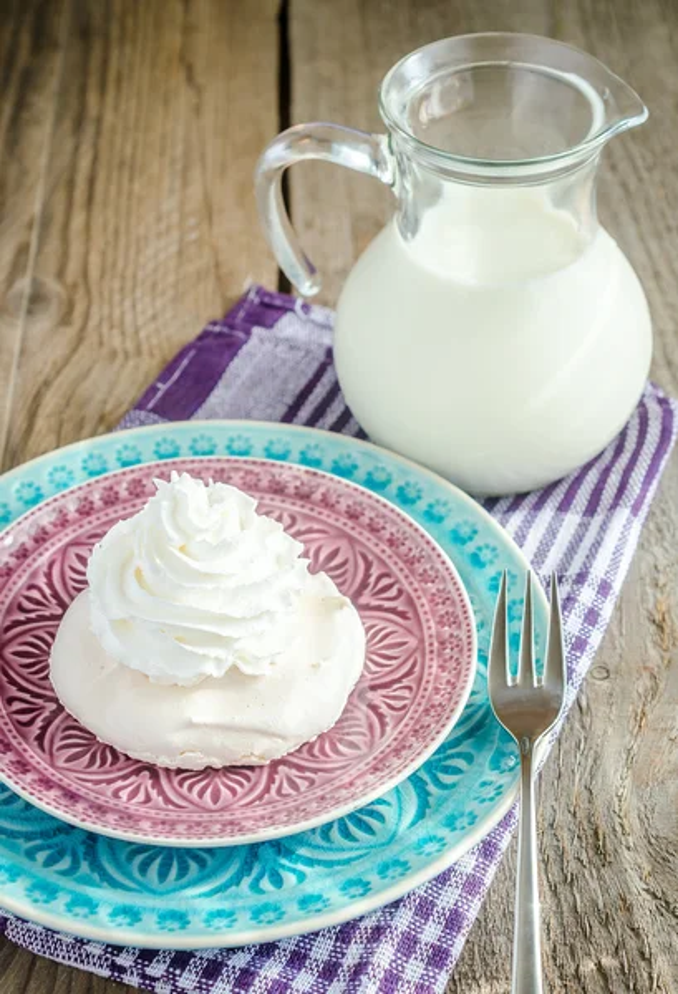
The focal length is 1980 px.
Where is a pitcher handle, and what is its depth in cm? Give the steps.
Position in the image: (320, 149)
Edge pixels: (274, 254), (343, 128)
Size in the image = √((343 − 274)² + (254 − 128)²) = 144 px
Actual size ≈ 5.0 cm
Distance from the camera = focal length × actual size ÷ size in the image = 1980 × 5.0 ÷ 144 = 68.8 cm
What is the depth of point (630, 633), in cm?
68.2
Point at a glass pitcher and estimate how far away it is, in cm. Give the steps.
Position in the image: (483, 262)
Edge pixels: (466, 37), (503, 491)
Size in the image = √((503 − 466)² + (491 − 37)²) = 456 px
Actual size ≈ 16.0 cm
Distance from the camera = focal length × actual size ÷ size in the image = 1980 × 16.0 ÷ 456 = 69.5 cm
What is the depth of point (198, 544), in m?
0.601
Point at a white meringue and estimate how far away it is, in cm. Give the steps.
Position in the image: (206, 636)
Edge pixels: (70, 607), (362, 666)
Size in the image = √((362 − 70)² + (666 − 607)²) = 298 px
Actual size ≈ 9.0 cm
Distance from the camera = focal length × actual size ÷ size in the image = 1980 × 9.0 ÷ 298 = 59.8 cm
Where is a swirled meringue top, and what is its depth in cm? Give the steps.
Position in the image: (194, 585)
Edge pixels: (92, 612), (304, 559)
Size in the image = √((304 − 92)² + (612 − 559)²) = 219 px
Actual size ≈ 6.6 cm
Distance from the camera = focal length × actual size ÷ size in the image = 1980 × 6.6 ÷ 219 = 59.7 cm
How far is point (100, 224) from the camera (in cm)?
89.9
